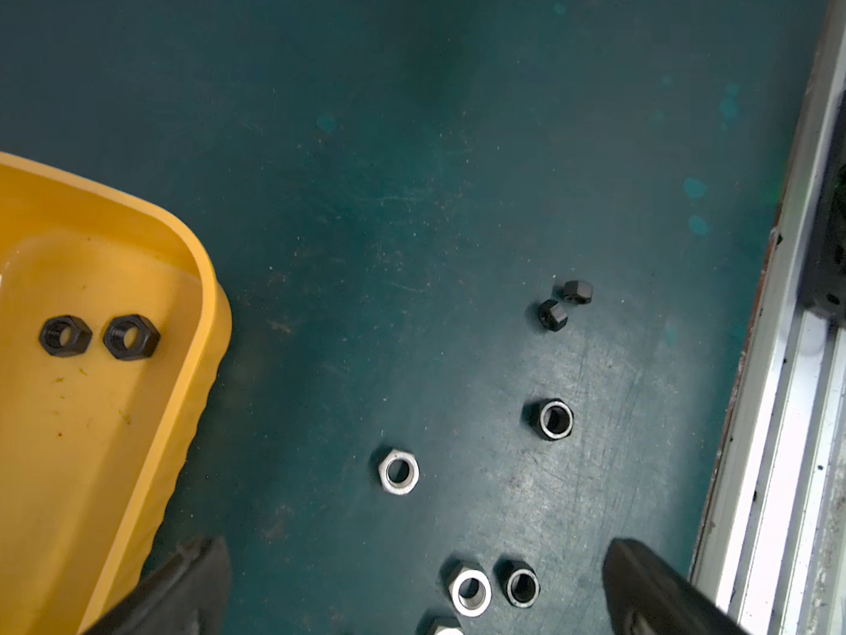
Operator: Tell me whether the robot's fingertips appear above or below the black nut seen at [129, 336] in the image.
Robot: below
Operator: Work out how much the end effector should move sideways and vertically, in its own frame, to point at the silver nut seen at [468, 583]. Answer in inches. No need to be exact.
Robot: right: 1; down: 6
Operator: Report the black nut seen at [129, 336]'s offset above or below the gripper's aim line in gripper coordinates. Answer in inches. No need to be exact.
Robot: down: 1
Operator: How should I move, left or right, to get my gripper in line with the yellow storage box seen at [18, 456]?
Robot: left
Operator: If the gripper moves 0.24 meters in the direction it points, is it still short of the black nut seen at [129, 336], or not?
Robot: no
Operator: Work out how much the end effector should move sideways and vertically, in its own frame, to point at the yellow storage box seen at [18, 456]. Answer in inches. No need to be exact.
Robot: left: 9; down: 3
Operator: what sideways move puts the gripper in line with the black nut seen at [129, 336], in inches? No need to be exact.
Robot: left: 7
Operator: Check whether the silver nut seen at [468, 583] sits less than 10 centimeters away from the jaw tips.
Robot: no
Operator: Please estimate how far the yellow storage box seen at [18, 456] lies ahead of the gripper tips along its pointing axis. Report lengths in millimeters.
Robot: 110
